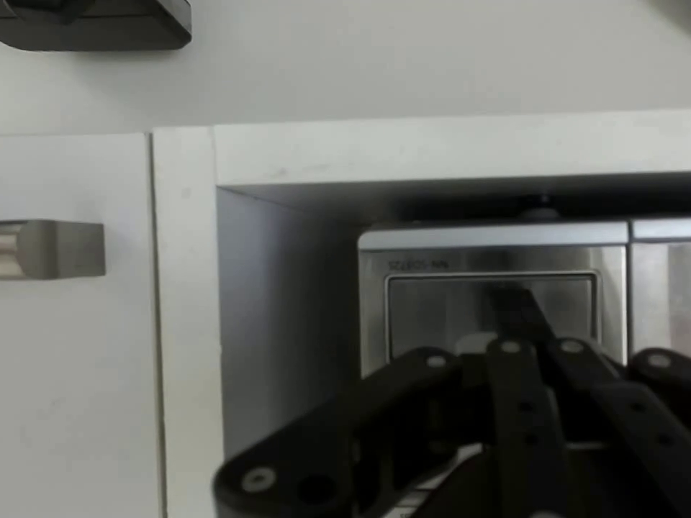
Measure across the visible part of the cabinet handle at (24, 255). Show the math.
True size: about 1.5 cm
Opposite edges: (24, 221), (25, 279)
Size in the image = sqrt((25 - 24)^2 + (279 - 221)^2) = 58 px
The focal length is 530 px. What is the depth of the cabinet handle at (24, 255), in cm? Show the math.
Distance from the camera = focal length * true size / size in the image = 530 * 1.5 / 58 = 13.7 cm
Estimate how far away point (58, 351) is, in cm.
16.6
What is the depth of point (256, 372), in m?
0.204
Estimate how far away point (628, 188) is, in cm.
18.6
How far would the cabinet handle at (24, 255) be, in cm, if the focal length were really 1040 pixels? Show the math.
Distance from the camera = focal length * true size / size in the image = 1040 * 1.5 / 58 = 26.9 cm
